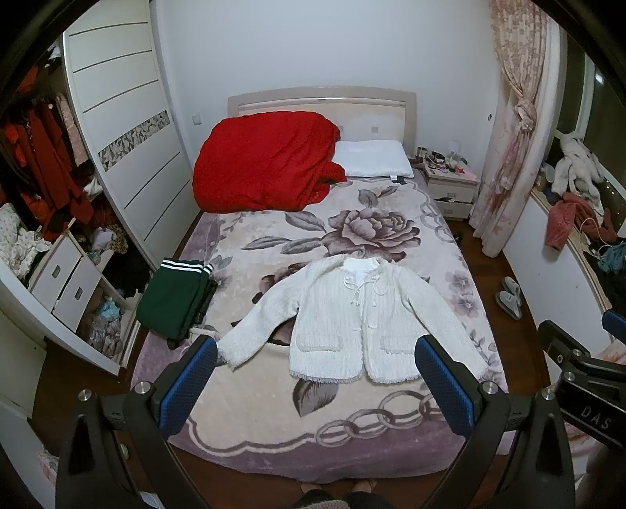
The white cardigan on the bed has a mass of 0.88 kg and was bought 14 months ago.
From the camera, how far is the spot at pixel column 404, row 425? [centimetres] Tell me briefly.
Roughly 63 cm from the viewpoint.
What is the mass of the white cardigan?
The white cardigan has a mass of 0.88 kg.
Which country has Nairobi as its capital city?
Nairobi is the capital city of Kenya.
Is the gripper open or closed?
Open
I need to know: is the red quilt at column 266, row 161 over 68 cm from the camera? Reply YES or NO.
YES
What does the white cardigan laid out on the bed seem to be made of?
It seems to be made of knitted yarn.
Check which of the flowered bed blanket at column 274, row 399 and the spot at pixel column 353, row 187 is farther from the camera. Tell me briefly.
The spot at pixel column 353, row 187 is the more distant one.
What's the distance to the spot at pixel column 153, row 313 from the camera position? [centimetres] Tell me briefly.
92 cm, roughly.
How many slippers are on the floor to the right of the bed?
There are two slippers on the floor there.
